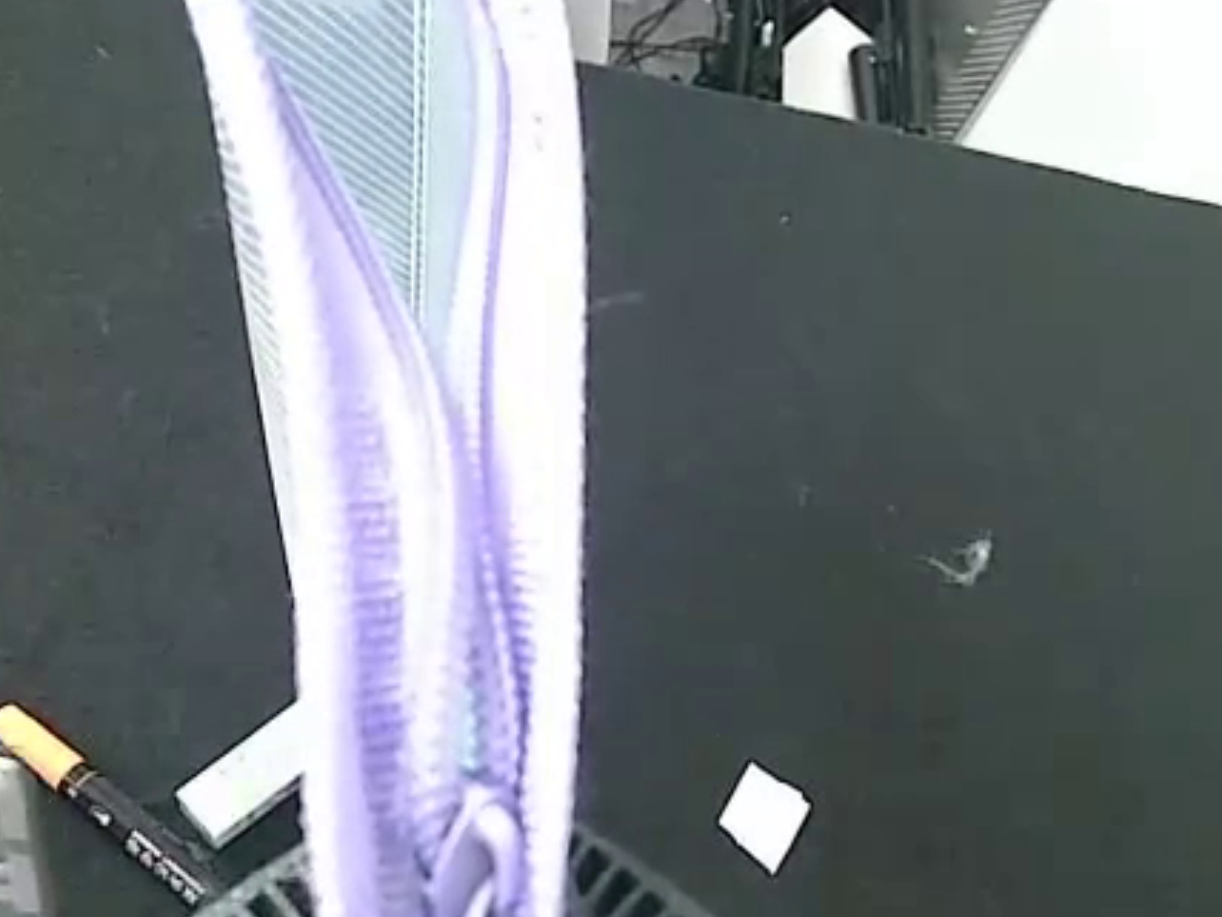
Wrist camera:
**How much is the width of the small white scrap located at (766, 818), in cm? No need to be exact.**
2 cm.

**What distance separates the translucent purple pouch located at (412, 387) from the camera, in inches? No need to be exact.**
4 in.

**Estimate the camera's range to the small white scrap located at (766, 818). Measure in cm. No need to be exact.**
35 cm.

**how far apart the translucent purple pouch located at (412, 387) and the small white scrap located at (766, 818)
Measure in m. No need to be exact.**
0.27 m.

